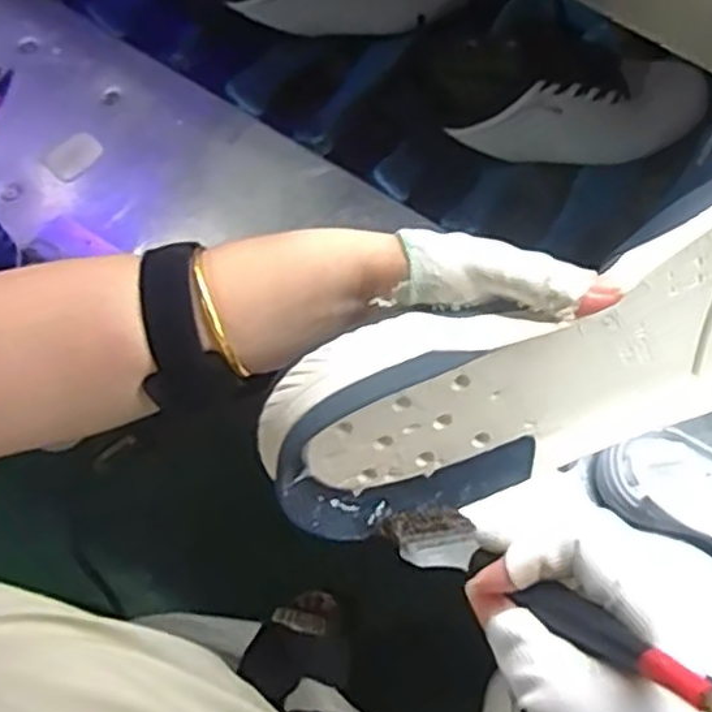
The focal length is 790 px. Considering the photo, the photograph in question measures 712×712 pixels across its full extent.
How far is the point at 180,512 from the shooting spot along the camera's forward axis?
1.029 metres

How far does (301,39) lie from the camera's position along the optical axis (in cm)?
92.4

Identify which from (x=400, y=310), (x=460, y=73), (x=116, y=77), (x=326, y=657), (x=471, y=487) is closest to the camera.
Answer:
(x=400, y=310)

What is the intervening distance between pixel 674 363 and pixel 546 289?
3.80 inches

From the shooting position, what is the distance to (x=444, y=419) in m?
0.359

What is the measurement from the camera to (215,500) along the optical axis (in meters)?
1.040

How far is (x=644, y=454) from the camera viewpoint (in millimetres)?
643

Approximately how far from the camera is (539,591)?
29.4 cm

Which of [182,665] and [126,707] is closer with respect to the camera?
[126,707]

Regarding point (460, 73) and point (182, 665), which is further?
point (460, 73)

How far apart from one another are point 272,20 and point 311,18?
0.042 m

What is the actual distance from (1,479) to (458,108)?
623 millimetres

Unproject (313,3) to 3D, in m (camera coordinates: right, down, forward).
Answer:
(-0.040, -0.380, 0.883)

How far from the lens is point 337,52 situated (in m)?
0.918

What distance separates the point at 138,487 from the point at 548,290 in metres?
0.775

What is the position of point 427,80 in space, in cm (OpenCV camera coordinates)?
(7.7, -28.4, 81.8)

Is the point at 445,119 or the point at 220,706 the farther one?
the point at 445,119

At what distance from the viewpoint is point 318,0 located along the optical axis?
88.1cm

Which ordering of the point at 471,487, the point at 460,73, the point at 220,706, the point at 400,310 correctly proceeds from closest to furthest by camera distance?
the point at 220,706 → the point at 400,310 → the point at 471,487 → the point at 460,73

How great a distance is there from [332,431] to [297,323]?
5.3cm

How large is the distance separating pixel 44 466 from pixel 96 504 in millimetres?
76

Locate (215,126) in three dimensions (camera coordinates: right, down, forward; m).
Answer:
(-0.136, -0.234, 0.854)

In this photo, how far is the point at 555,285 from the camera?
315 mm
